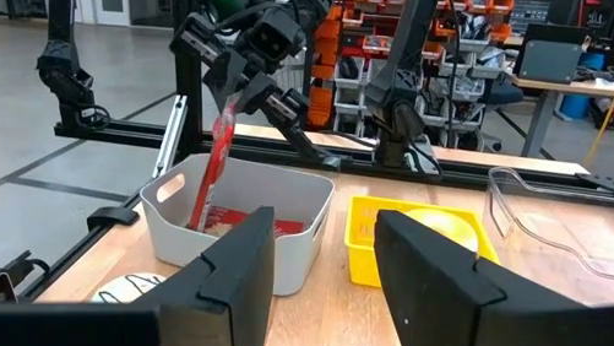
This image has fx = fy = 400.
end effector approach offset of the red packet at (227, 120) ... 0.31 m
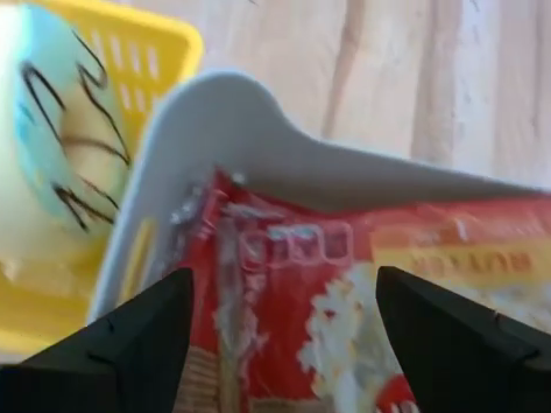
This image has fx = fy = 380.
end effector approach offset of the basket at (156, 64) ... 0.05 m
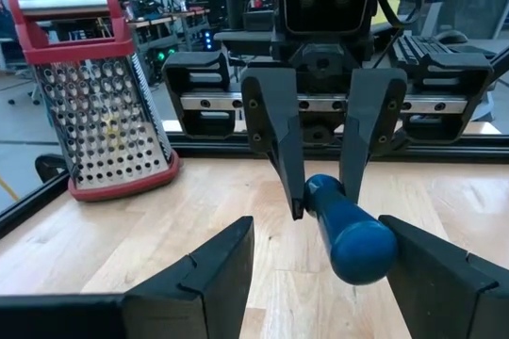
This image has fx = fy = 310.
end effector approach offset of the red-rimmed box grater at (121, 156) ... 0.30 m
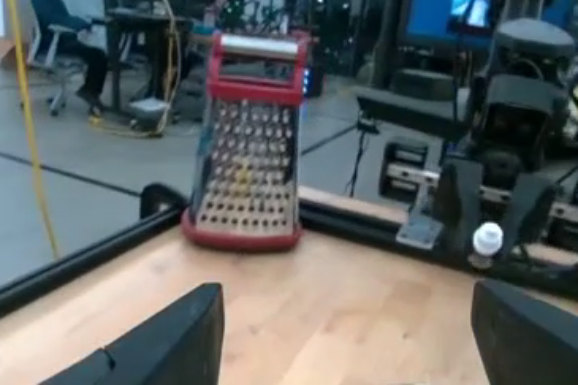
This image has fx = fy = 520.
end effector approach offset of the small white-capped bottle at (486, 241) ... 0.21 m
